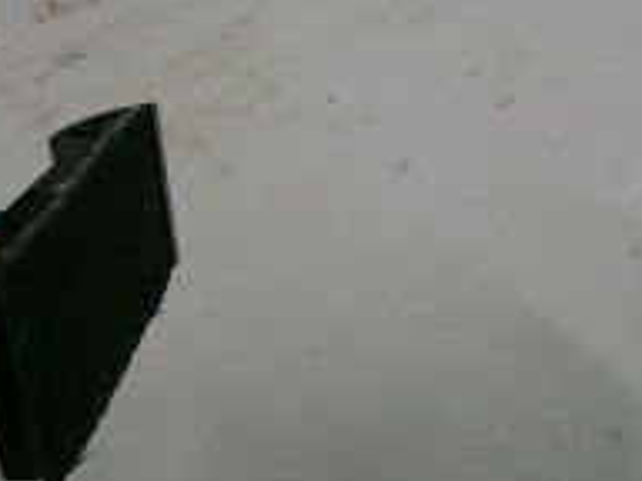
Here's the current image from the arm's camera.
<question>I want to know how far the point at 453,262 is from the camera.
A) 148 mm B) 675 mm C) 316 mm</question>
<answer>A</answer>
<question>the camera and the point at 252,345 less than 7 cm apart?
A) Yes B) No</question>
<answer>B</answer>
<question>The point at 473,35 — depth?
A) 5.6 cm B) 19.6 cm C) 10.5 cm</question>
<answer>B</answer>
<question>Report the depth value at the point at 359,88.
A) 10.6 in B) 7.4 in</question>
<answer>B</answer>
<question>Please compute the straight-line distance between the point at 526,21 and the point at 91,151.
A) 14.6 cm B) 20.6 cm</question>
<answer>A</answer>
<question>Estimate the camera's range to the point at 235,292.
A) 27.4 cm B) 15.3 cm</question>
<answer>B</answer>
